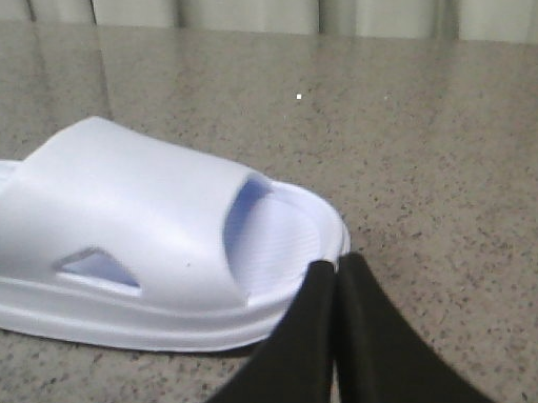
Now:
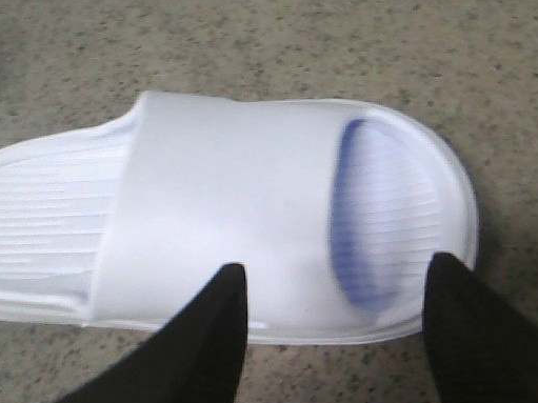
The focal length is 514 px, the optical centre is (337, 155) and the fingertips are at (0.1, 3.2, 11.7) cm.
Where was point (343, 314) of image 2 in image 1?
[222, 274]
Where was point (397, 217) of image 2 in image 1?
[282, 253]
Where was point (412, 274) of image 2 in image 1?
[285, 282]
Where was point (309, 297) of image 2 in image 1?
[193, 254]
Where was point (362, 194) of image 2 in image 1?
[257, 235]
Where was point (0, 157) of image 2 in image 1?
out of view
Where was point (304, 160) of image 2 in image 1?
[210, 186]
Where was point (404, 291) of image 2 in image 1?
[277, 287]
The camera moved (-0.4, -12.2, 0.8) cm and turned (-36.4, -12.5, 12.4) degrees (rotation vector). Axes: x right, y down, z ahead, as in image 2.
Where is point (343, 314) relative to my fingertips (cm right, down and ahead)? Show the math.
Match in image 1: (222, 274)
Lens distortion: small
With the camera's turn undone = (222, 274) rotated by (36.4, 12.5, -12.4) degrees = (328, -54)
Disparity in y = -54 - 314 = -368 px
Pixels from centre = -54 - 155 = -209 px
Depth = (focal length * move down - pixels from centre * move ahead) / disparity = (514 * (-12.2) - (-209) * 0.8) / (-368) = (-6270.8 - (-167.2)) / (-368) = -6103.6 / (-368) = 16.6 cm
Right of the camera = (x - centre x) * depth / focal length = (343 - 337) * 16.6 / 514 = 0.2 cm
Down from the camera = (y - centre y) * depth / focal length = (314 - 155) * 16.6 / 514 = 5.1 cm
From the fingertips = (right, down, depth) - fingertips = (0.2, 5.1, 16.6) - (0.1, 3.2, 11.7) = (0.1, 1.9, 4.9) cm
Between the fingers? no
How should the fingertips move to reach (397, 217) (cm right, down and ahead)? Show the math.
Match in image 1: (282, 253)
Lens distortion: small
With the camera's turn undone = (282, 253) rotated by (36.4, 12.5, -12.4) degrees = (383, -93)
Disparity in y = -93 - 217 = -310 px
Pixels from centre = -93 - 155 = -248 px
Depth = (focal length * move down - pixels from centre * move ahead) / disparity = (514 * (-12.2) - (-248) * 0.8) / (-310) = (-6270.8 - (-198.4)) / (-310) = -6072.4 / (-310) = 19.6 cm
Right of the camera = (x - centre x) * depth / focal length = (397 - 337) * 19.6 / 514 = 2.3 cm
Down from the camera = (y - centre y) * depth / focal length = (217 - 155) * 19.6 / 514 = 2.4 cm
From the fingertips = (right, down, depth) - fingertips = (2.3, 2.4, 19.6) - (0.1, 3.2, 11.7) = (2.2, -0.8, 7.9) cm
Between the fingers? no
